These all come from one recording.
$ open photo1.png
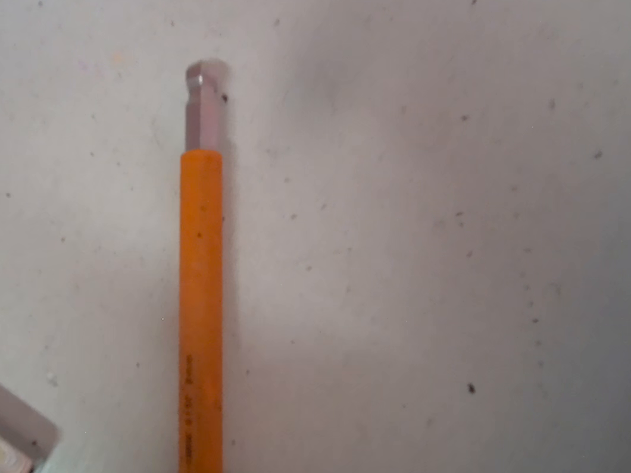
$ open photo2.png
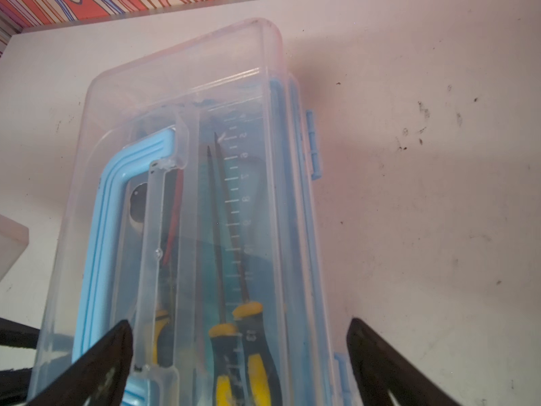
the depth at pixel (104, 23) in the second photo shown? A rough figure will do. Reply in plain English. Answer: That's 15 in.
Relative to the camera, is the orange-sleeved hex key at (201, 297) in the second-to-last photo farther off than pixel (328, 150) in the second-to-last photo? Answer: no
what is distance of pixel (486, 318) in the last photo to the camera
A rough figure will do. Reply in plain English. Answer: 7 in, roughly.
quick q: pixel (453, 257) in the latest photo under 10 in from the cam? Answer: yes
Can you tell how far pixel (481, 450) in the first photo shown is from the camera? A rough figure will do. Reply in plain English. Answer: It's roughly 4 in from the lens.
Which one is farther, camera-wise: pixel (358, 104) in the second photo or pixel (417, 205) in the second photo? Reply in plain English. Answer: Probably pixel (358, 104) in the second photo.
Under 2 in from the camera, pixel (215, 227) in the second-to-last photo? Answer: no
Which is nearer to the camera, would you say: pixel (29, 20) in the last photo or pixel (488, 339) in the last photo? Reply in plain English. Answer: Pretty sure it's pixel (488, 339) in the last photo.
